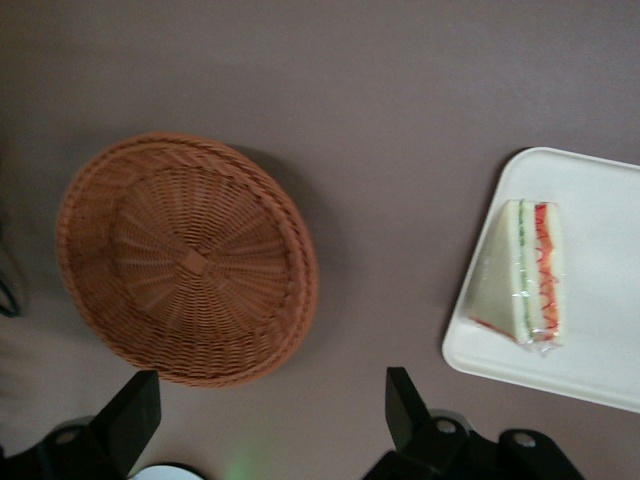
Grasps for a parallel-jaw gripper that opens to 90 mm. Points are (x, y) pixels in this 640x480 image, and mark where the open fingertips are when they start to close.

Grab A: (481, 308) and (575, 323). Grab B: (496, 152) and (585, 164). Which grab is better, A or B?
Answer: A

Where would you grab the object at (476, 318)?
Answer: [[479, 386], [491, 355]]

